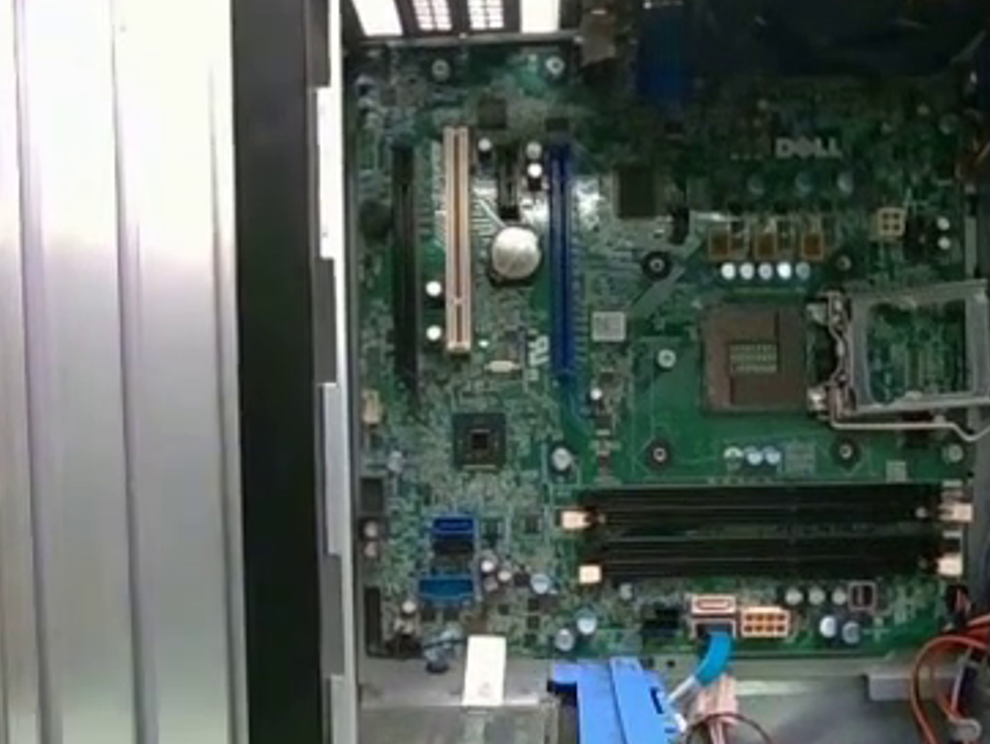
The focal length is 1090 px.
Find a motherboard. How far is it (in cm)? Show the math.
Location: (679, 351)
Opposite edges: (676, 110), (676, 649)
Apparent span = 649 - 110 = 539 px
Real span ≈ 21.5 cm
Distance = focal length × real span / apparent span = 1090 × 21.5 / 539 = 43.5 cm
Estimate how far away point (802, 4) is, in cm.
32.0
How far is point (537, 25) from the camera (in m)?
0.41
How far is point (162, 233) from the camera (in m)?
0.44
